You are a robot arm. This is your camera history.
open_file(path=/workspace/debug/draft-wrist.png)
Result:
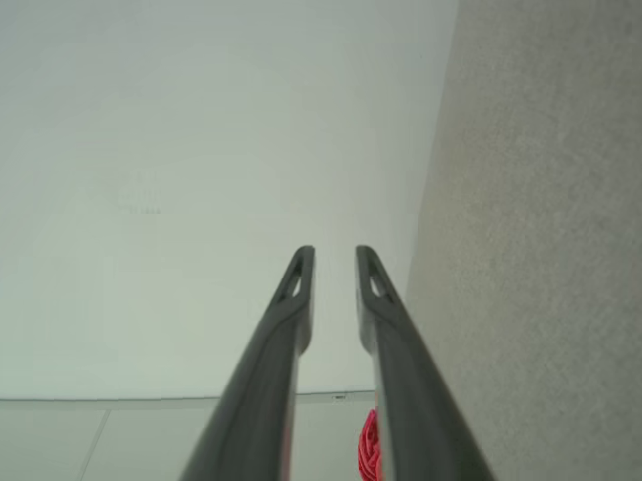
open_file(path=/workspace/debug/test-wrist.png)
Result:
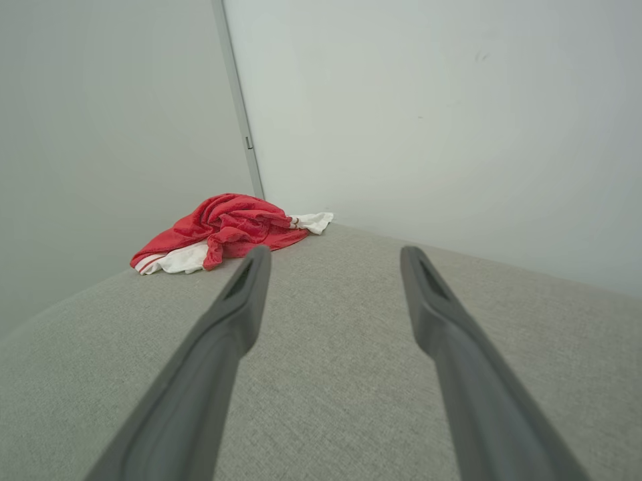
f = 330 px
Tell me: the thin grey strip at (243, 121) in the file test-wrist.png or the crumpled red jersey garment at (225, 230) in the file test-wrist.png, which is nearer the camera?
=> Looks like the crumpled red jersey garment.
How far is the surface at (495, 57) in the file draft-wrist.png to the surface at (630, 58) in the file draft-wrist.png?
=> Roughly 0.12 m in a straight line.
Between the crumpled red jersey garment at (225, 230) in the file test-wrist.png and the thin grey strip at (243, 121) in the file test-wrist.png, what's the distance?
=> It comes to 0.58 m.
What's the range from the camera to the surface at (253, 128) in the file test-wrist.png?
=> It's 0.96 m away.
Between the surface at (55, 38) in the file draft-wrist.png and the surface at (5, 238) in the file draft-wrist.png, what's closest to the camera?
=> The surface at (55, 38) in the file draft-wrist.png is the nearer one.
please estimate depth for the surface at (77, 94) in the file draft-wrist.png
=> Around 0.56 m.
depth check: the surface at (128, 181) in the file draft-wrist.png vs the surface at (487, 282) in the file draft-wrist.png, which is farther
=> The surface at (128, 181) in the file draft-wrist.png is farther.
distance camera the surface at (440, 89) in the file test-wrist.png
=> Estimated at 0.56 m.
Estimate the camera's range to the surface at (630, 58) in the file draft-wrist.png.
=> Maybe 0.12 m.
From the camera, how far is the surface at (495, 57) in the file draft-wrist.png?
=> 0.22 m.
